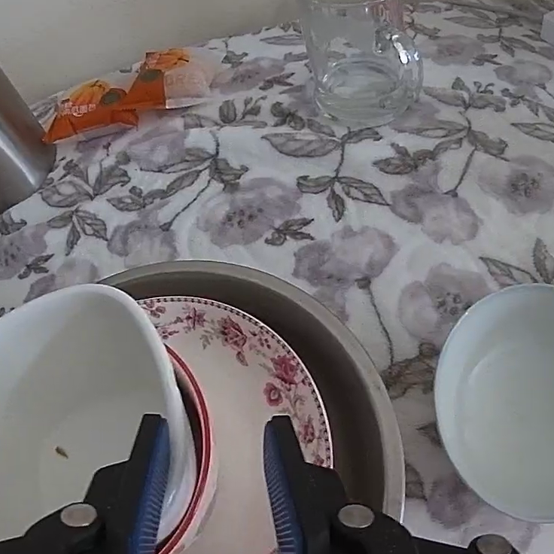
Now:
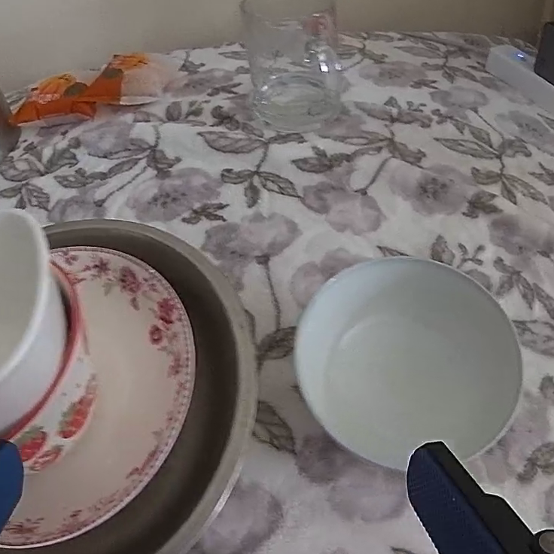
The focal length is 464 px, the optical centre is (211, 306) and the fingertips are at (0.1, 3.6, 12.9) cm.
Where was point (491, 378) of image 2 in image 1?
out of view
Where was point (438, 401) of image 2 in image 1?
out of view
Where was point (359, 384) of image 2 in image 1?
[489, 423]
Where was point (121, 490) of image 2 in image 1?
out of view
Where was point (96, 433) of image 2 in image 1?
[223, 512]
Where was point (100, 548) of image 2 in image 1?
out of view
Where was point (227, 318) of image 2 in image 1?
[360, 377]
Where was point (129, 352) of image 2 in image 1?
[244, 415]
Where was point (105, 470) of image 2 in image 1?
[240, 553]
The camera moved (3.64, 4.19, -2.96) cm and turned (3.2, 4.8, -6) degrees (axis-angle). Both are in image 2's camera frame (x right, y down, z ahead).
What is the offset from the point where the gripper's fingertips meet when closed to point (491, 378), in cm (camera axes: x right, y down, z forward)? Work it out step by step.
In image 1: out of view, so can't triangulate
Estimated depth ≈ 19.7 cm
Right of the camera ≈ 13.9 cm
Down from the camera ≈ 3.6 cm
From the fingertips = (right, down, depth) − fingertips = (13.9, 3.6, 19.7) − (0.1, 3.6, 12.9) = (13.8, 0.0, 6.8) cm
Between the fingers? no
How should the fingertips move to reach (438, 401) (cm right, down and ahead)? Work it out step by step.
In image 1: out of view, so can't triangulate
Estimated depth ≈ 21.9 cm
Right of the camera ≈ 11.9 cm
Down from the camera ≈ 5.0 cm
From the fingertips = (right, down, depth) − fingertips = (11.9, 5.0, 21.9) − (0.1, 3.6, 12.9) = (11.8, 1.4, 9.0) cm
Between the fingers? no
